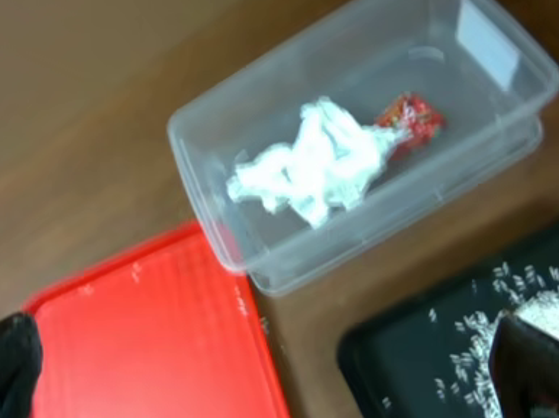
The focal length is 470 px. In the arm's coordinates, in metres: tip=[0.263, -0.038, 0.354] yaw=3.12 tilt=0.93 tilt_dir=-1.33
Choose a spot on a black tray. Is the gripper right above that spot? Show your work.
Black tray: at (396, 347)
Going straight down, the gripper lands at: (404, 380)
Offset right in the image ≈ -0.004 m
Offset up in the image ≈ 0.027 m
Image right, in the arm's axes = (cos(yaw), sin(yaw)) = (cos(3.12), sin(3.12)) = (-1.000, 0.022)
Image up, in the arm's axes = (-sin(yaw), cos(yaw)) = (-0.022, -1.000)
Move = offset right × image right + offset up × image up = -0.004 × (-1.000, 0.022) + 0.027 × (-0.022, -1.000) = (0.003, -0.027) m
Goal = tip + move = (0.263, -0.038) + (0.003, -0.027) = (0.266, -0.065) m
Distance to move = √(0.003² + (-0.027)²) = 0.027 m
Lined up (within 0.02 m)? 0.027 ≥ 0.02, so no
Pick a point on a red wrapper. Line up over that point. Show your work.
Red wrapper: at (409, 114)
Going straight down, the gripper lands at: (404, 380)
Offset right in the image ≈ 0.035 m
Offset up in the image ≈ 0.250 m
Image right, in the arm's axes = (cos(yaw), sin(yaw)) = (cos(3.12), sin(3.12)) = (-1.000, 0.022)
Image up, in the arm's axes = (-sin(yaw), cos(yaw)) = (-0.022, -1.000)
Move = offset right × image right + offset up × image up = 0.035 × (-1.000, 0.022) + 0.250 × (-0.022, -1.000) = (-0.041, -0.249) m
Goal = tip + move = (0.263, -0.038) + (-0.041, -0.249) = (0.222, -0.287) m
Distance to move = √((-0.041)² + (-0.249)²) = 0.252 m
Lined up to begin with (within 0.02 m)? 0.252 ≥ 0.02, so no
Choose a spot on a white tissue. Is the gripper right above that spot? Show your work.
White tissue: at (313, 175)
Going straight down, the gripper lands at: (404, 380)
Offset right in the image ≈ -0.064 m
Offset up in the image ≈ 0.186 m
Image right, in the arm's axes = (cos(yaw), sin(yaw)) = (cos(3.12), sin(3.12)) = (-1.000, 0.022)
Image up, in the arm's axes = (-sin(yaw), cos(yaw)) = (-0.022, -1.000)
Move = offset right × image right + offset up × image up = -0.064 × (-1.000, 0.022) + 0.186 × (-0.022, -1.000) = (0.060, -0.187) m
Goal = tip + move = (0.263, -0.038) + (0.060, -0.187) = (0.323, -0.225) m
Distance to move = √(0.060² + (-0.187)²) = 0.196 m
Lined up (within 0.02 m)? 0.196 ≥ 0.02, so no
